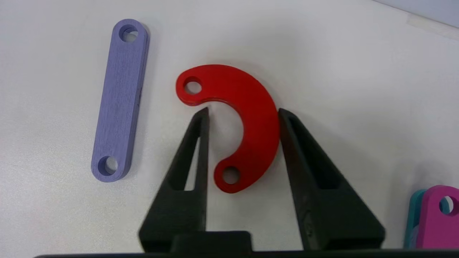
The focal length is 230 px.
How much does the purple strip at (x=120, y=100) measure along its longest side?
1) 14.1 cm 2) 8.8 cm
-> 2
Find the depth of the purple strip at (x=120, y=100).
1) 19.8 cm 2) 12.1 cm
-> 2
open gripper how much for the purple strip at (x=120, y=100)?
-> 2.0 cm
